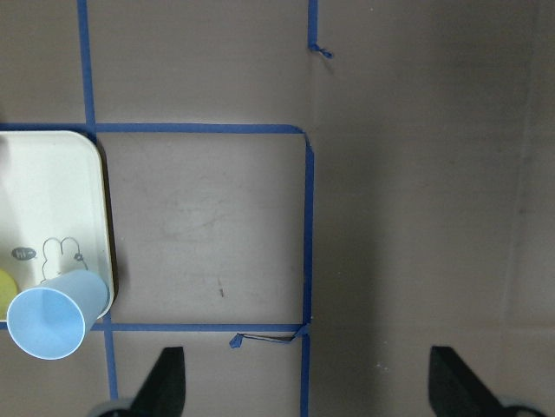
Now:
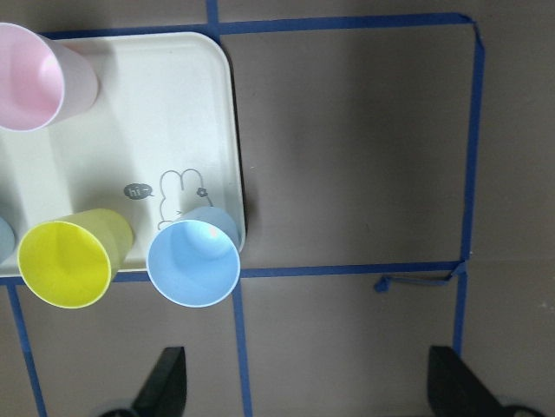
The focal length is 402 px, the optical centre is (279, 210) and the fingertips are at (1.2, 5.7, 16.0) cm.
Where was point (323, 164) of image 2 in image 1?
[185, 239]
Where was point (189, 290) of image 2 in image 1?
[46, 344]
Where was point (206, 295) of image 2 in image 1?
[60, 349]
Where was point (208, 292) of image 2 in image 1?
[62, 346]
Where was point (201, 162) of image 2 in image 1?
[78, 232]
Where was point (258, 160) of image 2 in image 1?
[128, 233]
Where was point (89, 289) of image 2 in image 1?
out of view
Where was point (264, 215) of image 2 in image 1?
[133, 278]
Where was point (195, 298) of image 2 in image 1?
[50, 351]
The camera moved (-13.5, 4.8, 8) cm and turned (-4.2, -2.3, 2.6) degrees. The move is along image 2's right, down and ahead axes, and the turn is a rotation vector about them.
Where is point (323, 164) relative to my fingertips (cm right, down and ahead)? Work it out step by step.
Same point in image 1: (185, 239)
Lens distortion: small
Without the rotation = (185, 239) rotated by (4.2, 2.3, -2.6) degrees = (203, 213)
Shift in x = 203 - 323 = -120 px
Pixels from centre = 203 - 279 = -76 px
Depth = (focal length * move right - pixels from centre * move ahead) / shift = (402 * (-13.5) - (-76) * 8) / (-120) = (-5427 - (-608)) / (-120) = -4819 / (-120) = 40.2 cm
Right of the camera = (x - centre x) * depth / focal length = (323 - 279) * 40.2 / 402 = 4.4 cm
Down from the camera = (y - centre y) * depth / focal length = (164 - 210) * 40.2 / 402 = -4.6 cm
Offset = (right, down, depth) - fingertips = (4.4, -4.6, 40.2) - (1.2, 5.7, 16.0) = (3.2, -10.3, 24.2) cm
Would the fingertips close on that exact spot? no
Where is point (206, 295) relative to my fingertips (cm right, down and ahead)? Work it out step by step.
Same point in image 1: (60, 349)
Lens distortion: small
Without the rotation = (60, 349) rotated by (4.2, 2.3, -2.6) degrees = (91, 323)
Shift in x = 91 - 206 = -115 px
Pixels from centre = 91 - 279 = -188 px
Depth = (focal length * move right - pixels from centre * move ahead) / shift = (402 * (-13.5) - (-188) * 8) / (-115) = (-5427 - (-1504)) / (-115) = -3923 / (-115) = 34.1 cm
Right of the camera = (x - centre x) * depth / focal length = (206 - 279) * 34.1 / 402 = -6.2 cm
Down from the camera = (y - centre y) * depth / focal length = (295 - 210) * 34.1 / 402 = 7.2 cm
Offset = (right, down, depth) - fingertips = (-6.2, 7.2, 34.1) - (1.2, 5.7, 16.0) = (-7.4, 1.5, 18.1) cm
Would the fingertips close on that exact spot? no
